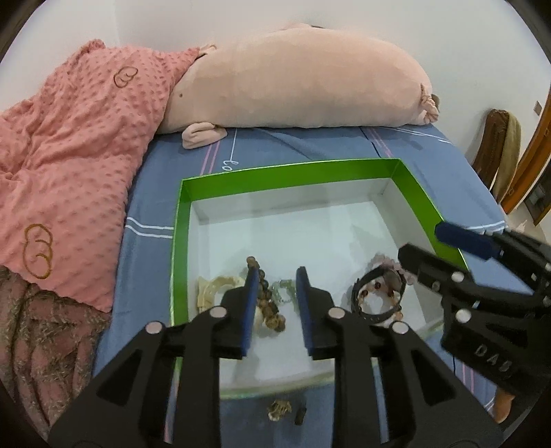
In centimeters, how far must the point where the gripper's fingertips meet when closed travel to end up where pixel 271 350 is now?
10.2

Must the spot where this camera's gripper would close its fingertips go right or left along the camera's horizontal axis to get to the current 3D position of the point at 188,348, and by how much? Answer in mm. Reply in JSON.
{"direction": "left", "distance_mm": 28}

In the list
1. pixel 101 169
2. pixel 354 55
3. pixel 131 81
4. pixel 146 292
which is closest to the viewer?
pixel 146 292

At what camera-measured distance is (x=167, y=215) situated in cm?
27.2

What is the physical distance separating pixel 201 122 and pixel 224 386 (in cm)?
40.7

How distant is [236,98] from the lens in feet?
1.084

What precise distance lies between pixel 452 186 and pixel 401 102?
20.6cm

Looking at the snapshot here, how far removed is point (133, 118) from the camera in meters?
0.265

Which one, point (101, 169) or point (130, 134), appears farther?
point (130, 134)

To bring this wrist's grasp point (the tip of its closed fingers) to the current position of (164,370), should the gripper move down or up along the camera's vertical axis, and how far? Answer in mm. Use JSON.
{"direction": "down", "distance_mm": 18}

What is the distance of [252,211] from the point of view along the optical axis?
0.868ft

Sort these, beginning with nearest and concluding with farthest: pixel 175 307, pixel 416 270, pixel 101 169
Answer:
pixel 416 270
pixel 175 307
pixel 101 169

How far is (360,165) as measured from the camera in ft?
0.777

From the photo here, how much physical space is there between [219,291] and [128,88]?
370 millimetres

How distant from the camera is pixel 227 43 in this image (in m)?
0.367

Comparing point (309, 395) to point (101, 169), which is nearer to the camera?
point (309, 395)

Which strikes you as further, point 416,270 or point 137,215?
point 137,215

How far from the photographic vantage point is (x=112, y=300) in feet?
0.604

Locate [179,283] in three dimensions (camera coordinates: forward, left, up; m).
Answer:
(0.158, 0.080, -0.052)

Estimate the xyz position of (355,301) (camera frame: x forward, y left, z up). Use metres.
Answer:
(0.190, -0.080, -0.081)

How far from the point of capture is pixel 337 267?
0.754 ft

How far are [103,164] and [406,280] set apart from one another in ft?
1.409

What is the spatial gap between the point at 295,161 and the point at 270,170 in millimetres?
132

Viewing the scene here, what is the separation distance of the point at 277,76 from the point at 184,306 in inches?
14.51

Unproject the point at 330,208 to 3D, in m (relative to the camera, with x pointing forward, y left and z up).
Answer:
(0.279, -0.074, 0.016)

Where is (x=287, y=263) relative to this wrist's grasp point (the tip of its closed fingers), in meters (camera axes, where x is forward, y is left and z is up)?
(0.102, -0.013, -0.014)

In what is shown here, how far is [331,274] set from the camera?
22.5cm
